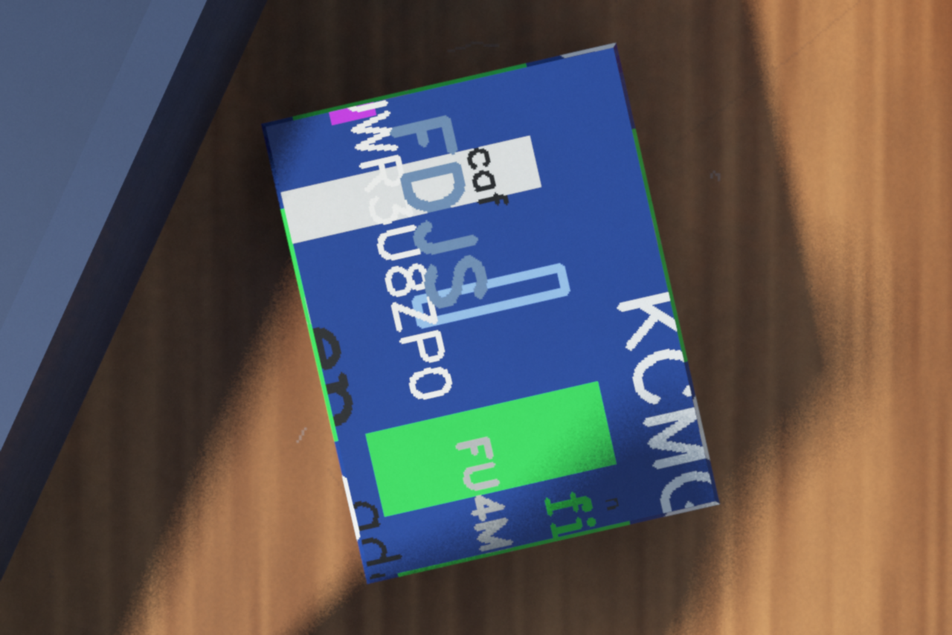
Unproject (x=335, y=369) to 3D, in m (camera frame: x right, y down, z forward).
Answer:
(-0.026, 0.010, 0.439)

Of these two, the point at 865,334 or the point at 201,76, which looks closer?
the point at 201,76

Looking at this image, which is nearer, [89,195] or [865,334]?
[89,195]

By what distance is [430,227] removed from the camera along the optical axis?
43.8cm

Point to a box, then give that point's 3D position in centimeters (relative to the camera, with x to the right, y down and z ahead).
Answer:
[491, 313], at (0.3, -0.1, 43.9)

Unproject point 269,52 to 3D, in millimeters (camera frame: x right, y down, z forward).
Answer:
(-41, -53, 464)

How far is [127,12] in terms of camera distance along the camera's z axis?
46.1 centimetres

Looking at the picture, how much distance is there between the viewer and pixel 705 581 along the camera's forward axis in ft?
1.536

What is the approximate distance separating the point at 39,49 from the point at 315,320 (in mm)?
80

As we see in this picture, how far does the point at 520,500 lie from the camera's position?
44.0cm

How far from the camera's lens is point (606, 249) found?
43.9 cm

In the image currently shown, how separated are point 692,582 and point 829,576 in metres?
0.028

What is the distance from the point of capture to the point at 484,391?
0.440 m

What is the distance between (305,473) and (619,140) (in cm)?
9.3

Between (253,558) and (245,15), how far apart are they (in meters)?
0.108

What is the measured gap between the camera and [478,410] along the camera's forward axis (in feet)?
1.443

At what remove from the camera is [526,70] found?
437 millimetres
